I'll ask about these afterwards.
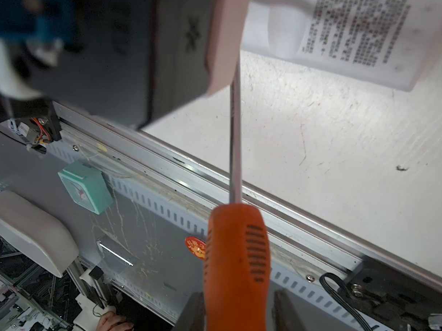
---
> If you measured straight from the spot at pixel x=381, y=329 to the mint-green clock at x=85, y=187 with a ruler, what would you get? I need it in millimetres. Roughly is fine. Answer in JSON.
{"result_mm": 407}
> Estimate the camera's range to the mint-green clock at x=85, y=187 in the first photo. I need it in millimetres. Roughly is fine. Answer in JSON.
{"result_mm": 351}
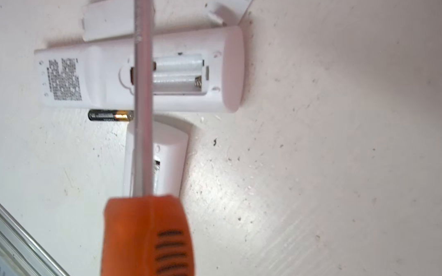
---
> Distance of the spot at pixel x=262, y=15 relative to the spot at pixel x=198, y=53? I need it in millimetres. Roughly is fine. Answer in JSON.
{"result_mm": 43}
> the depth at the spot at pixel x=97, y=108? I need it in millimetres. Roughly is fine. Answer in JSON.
{"result_mm": 212}
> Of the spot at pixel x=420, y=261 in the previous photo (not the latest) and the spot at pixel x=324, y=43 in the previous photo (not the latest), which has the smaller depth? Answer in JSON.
{"result": "spot at pixel x=324, y=43 in the previous photo (not the latest)"}
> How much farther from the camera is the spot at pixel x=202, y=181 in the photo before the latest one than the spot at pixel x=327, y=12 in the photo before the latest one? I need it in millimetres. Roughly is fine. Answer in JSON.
{"result_mm": 138}
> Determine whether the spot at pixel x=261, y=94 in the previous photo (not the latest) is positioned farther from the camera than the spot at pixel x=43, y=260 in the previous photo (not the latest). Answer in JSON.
{"result": false}
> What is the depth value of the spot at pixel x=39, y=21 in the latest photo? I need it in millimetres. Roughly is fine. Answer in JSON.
{"result_mm": 227}
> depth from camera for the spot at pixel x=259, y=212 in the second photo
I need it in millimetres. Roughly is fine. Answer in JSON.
{"result_mm": 212}
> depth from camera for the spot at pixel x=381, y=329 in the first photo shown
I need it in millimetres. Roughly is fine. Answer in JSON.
{"result_mm": 262}
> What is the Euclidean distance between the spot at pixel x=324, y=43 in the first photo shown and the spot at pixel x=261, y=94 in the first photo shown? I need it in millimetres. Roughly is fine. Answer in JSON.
{"result_mm": 55}
